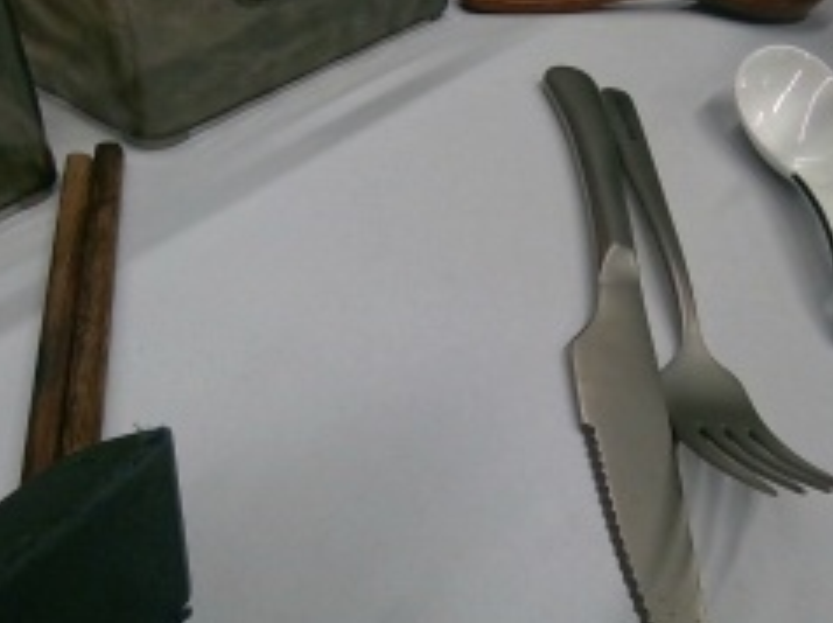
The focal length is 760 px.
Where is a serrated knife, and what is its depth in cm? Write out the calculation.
Position in the image: (614, 362)
Endpoints: (581, 427), (667, 410)
Size in the image = sqrt((667 - 581)^2 + (427 - 410)^2) = 88 px
Real size ≈ 2.1 cm
Depth = focal length * real size / size in the image = 760 * 2.1 / 88 = 18.1 cm
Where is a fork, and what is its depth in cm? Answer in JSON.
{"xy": [722, 432], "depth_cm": 17.2}
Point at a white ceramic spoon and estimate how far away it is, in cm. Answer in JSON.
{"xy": [789, 89], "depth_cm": 26.1}
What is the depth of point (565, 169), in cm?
23.8
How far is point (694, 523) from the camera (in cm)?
15.8
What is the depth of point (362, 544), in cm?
14.4
